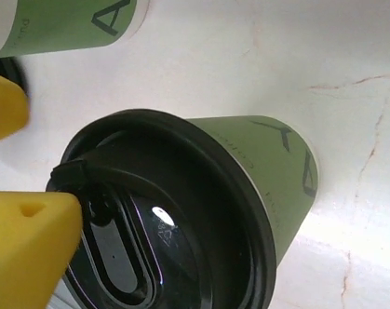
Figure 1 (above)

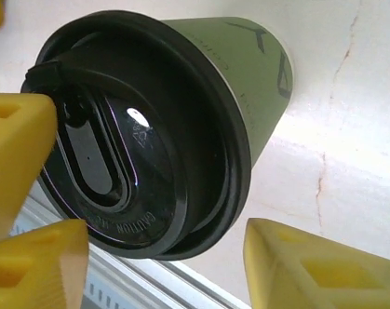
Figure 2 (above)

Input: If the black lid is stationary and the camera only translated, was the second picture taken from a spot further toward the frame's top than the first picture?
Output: no
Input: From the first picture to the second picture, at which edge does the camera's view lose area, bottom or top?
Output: top
